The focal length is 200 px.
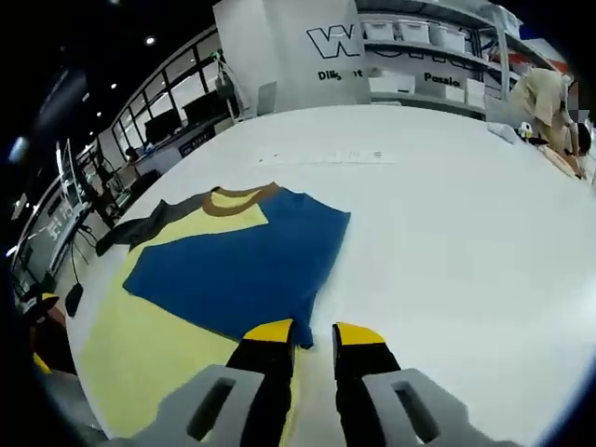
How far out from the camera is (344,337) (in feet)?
0.271

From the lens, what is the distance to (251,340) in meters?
0.081

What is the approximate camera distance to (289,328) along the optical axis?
0.308 ft

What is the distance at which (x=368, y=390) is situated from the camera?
0.048 meters

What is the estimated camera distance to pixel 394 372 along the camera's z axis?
0.176 feet

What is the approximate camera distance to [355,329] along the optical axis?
0.088 metres

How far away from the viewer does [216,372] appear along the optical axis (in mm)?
54

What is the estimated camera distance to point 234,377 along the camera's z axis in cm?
5.3

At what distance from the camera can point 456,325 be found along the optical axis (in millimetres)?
124
